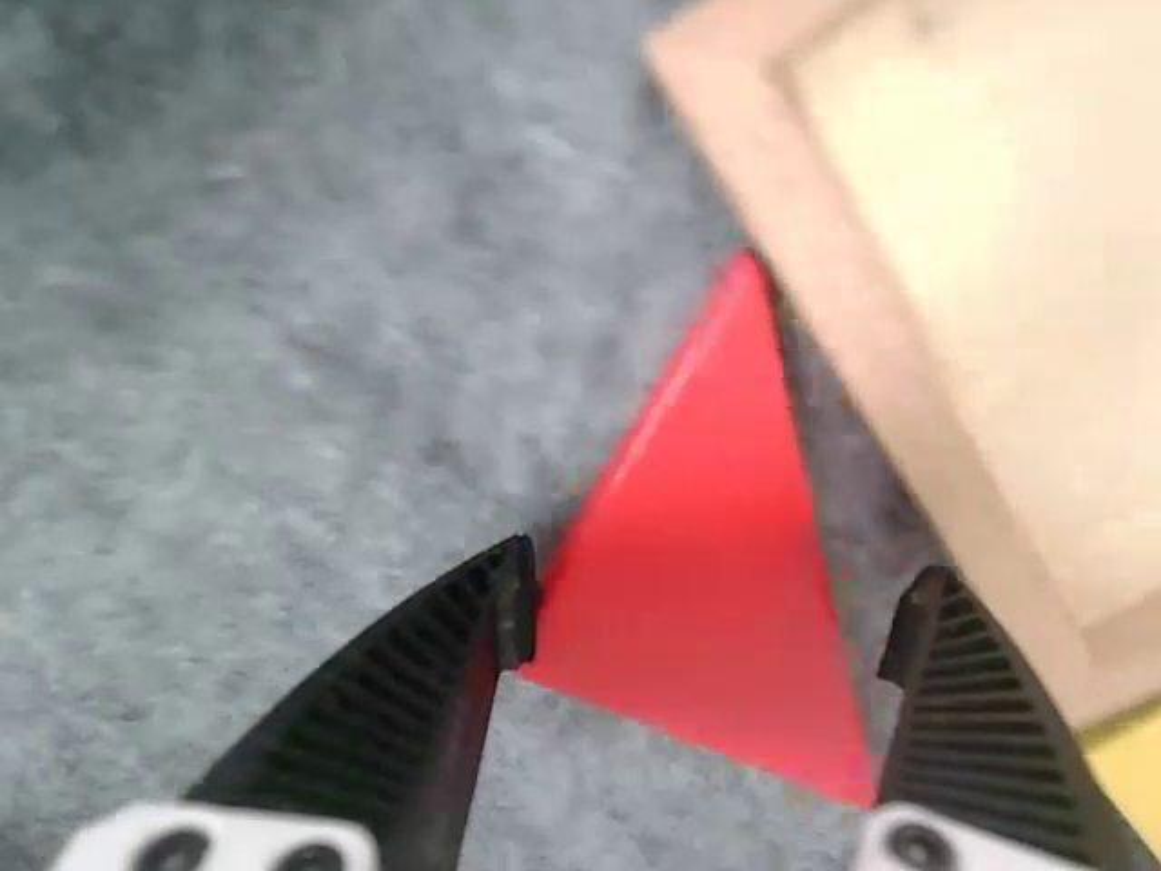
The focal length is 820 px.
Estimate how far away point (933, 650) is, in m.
0.10
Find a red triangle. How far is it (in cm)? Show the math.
Location: (686, 617)
Endpoints: (544, 586), (814, 527)
Size in pixels = √((814 - 544)² + (586 - 527)²) = 276 px
True size ≈ 3.9 cm
Depth = focal length · true size / size in pixels = 820 · 3.9 / 276 = 11.6 cm
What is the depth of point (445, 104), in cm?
10.1
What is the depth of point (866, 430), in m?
0.12
